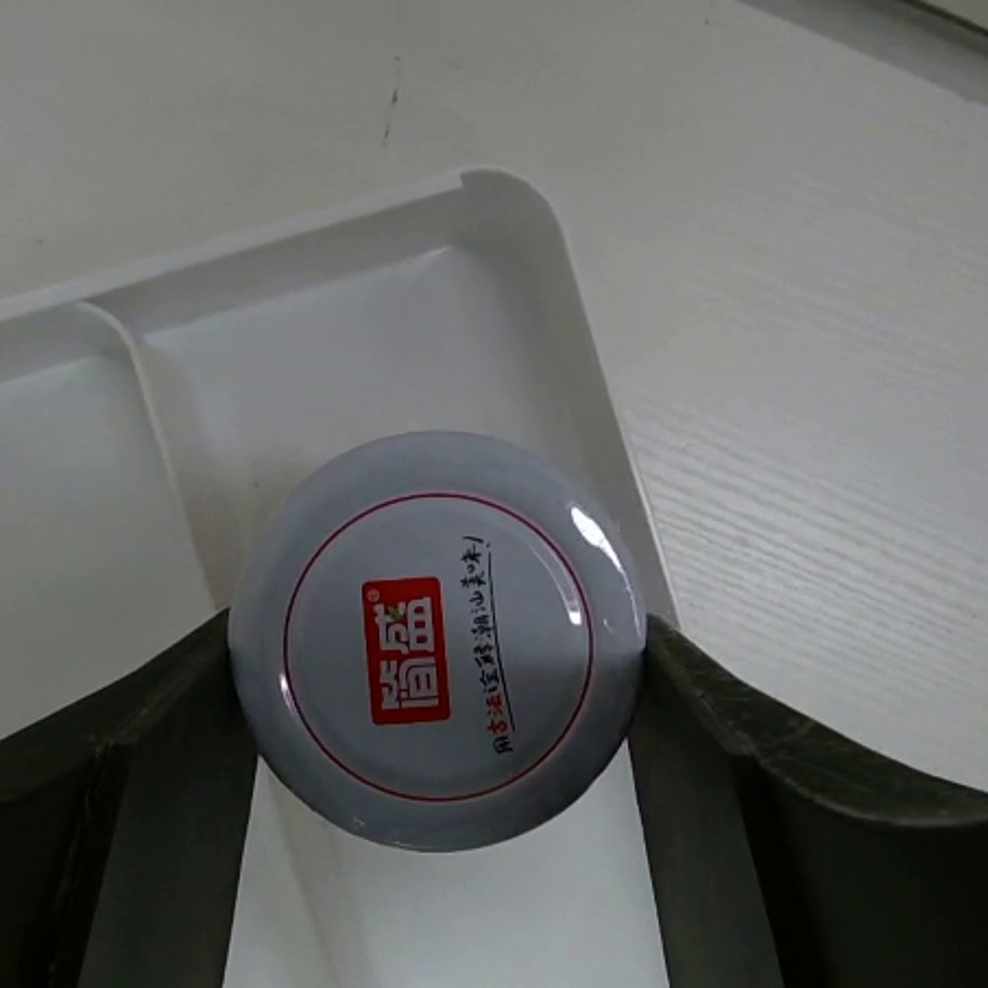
Operator: What gripper opening do I need for the silvery lid? (in inches)
Robot: 2
Operator: In this picture, how far from the camera is the white divided tray? (in inches)
Robot: 9
